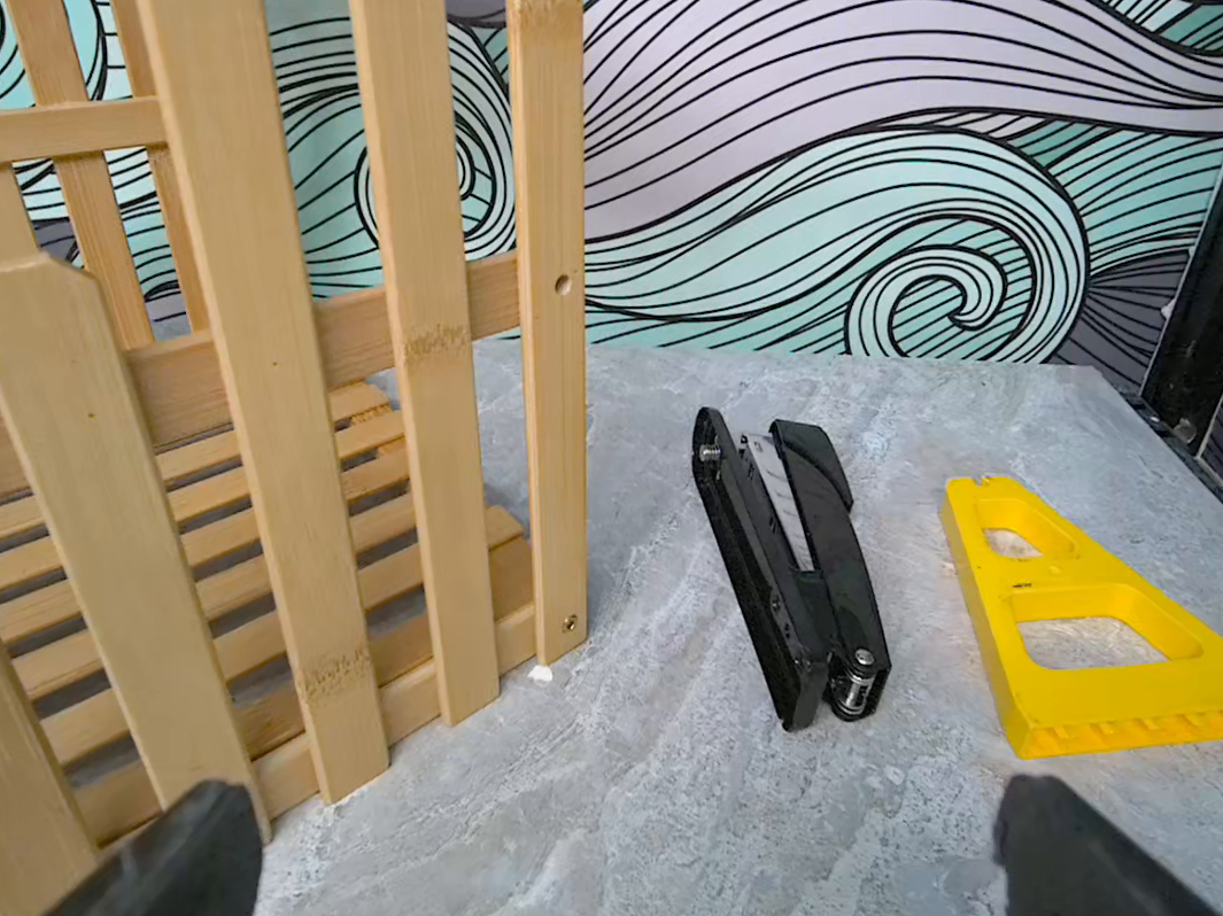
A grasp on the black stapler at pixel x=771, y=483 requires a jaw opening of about 5.0 centimeters.
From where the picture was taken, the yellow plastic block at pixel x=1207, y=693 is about 25.5 centimeters away.
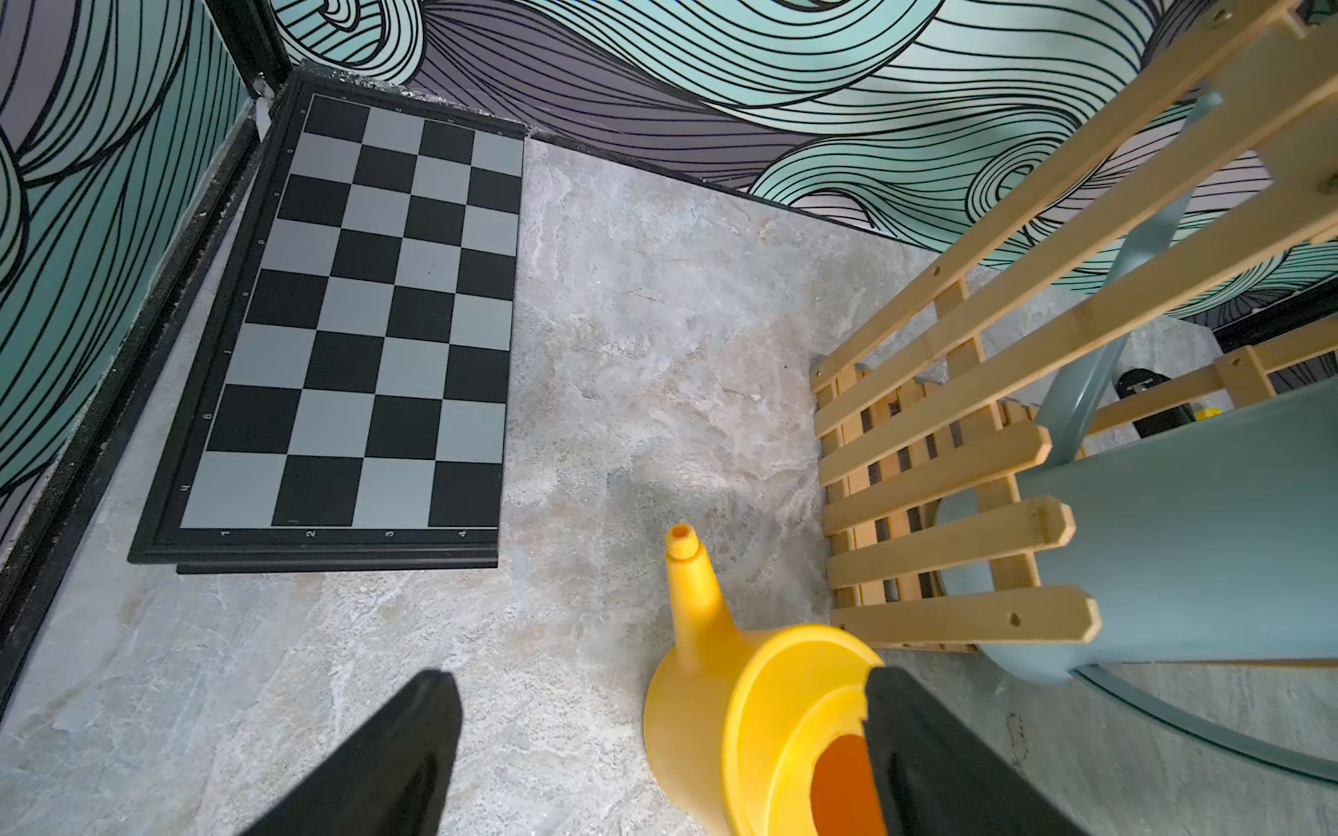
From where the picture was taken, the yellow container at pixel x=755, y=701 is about 20.1 centimeters away.
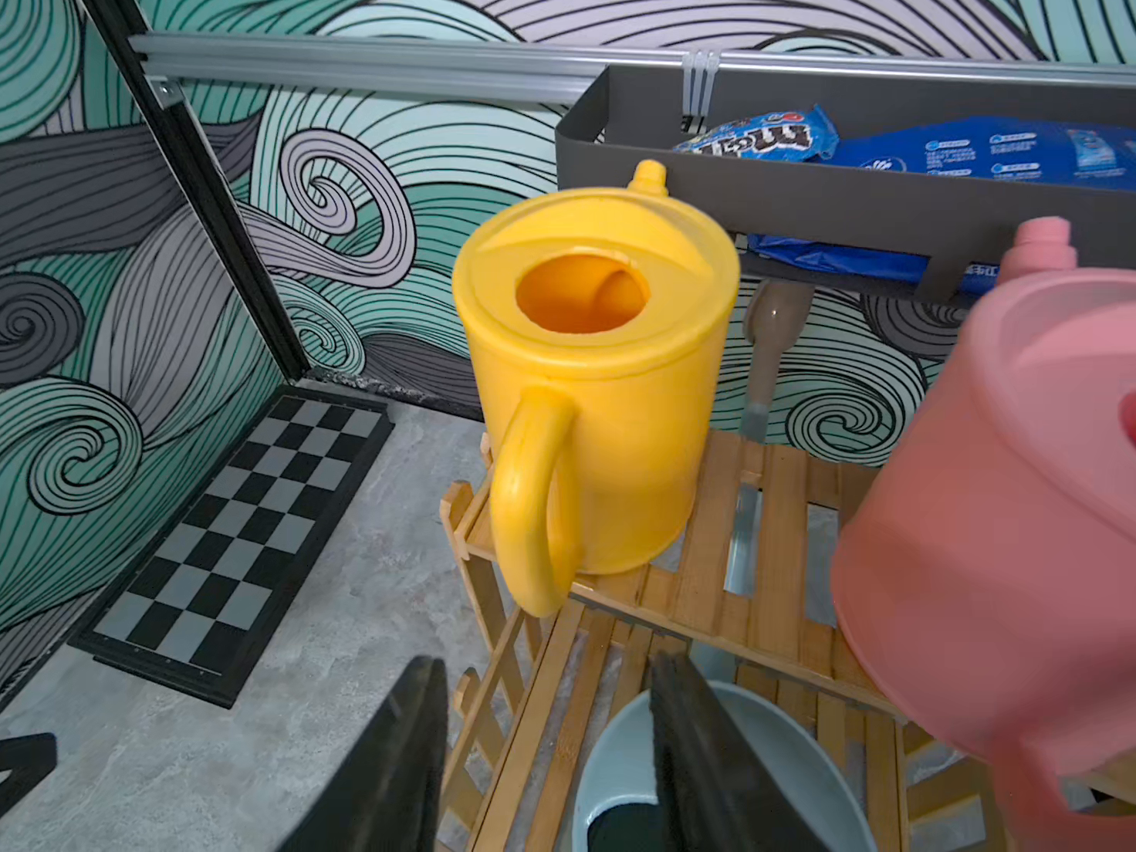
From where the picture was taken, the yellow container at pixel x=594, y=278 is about 18.9 centimeters away.
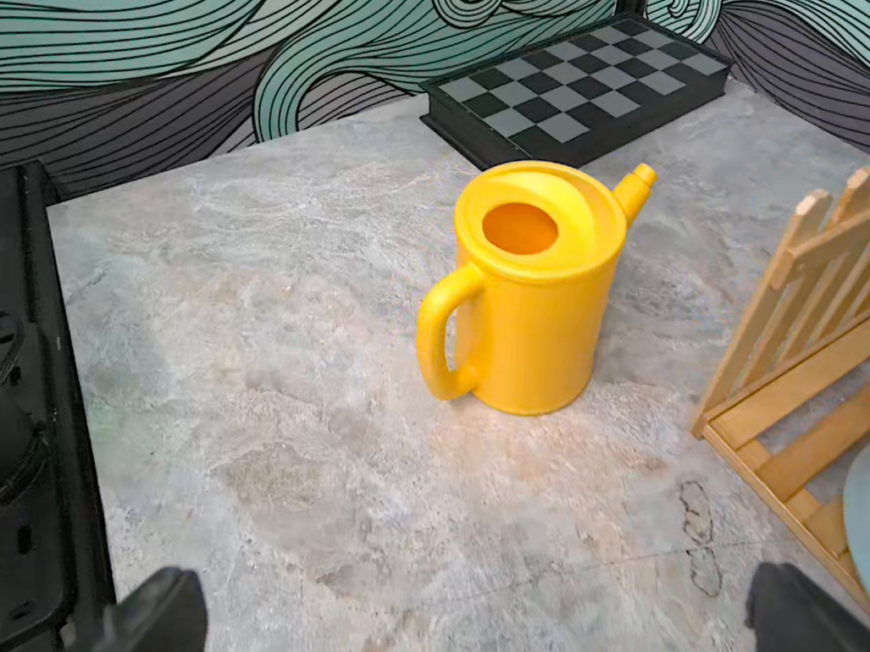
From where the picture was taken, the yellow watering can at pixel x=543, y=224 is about 32.8 centimeters away.
